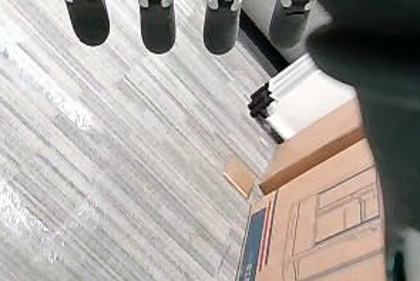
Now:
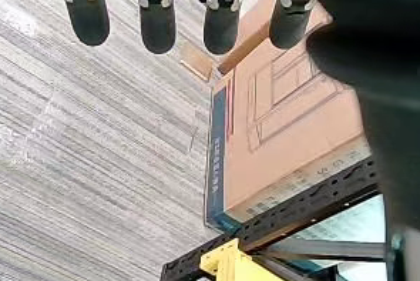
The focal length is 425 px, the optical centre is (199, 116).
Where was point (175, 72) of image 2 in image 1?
[216, 183]
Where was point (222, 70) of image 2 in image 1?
[264, 189]
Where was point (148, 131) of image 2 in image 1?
[178, 245]
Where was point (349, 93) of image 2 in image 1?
hidden
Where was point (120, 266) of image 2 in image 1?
out of view
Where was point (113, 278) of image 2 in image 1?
out of view
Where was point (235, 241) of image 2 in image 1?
out of view
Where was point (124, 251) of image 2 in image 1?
out of view
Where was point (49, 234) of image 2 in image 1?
out of view
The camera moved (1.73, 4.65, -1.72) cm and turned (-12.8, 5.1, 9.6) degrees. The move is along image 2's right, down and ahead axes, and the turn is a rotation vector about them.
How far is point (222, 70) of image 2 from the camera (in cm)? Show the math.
Same point in image 1: (264, 189)
Lens distortion: small
Corrected for the turn = (264, 189) rotated by (12.8, -5.1, -9.6) degrees = (228, 85)
Disparity in y = 85 - 70 = 15 px
Pixels from centre = 85 - 116 = -31 px
Depth = (focal length · move down - pixels from centre · move ahead) / disparity = (425 · 4.65 - (-31) · (-1.72)) / 15 = (1976.25 - 53.32) / 15 = 1922.93 / 15 = 128.2 cm
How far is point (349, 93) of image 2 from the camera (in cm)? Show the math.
Same point in image 1: hidden, so can't triangulate
Depth ≈ 79.5 cm
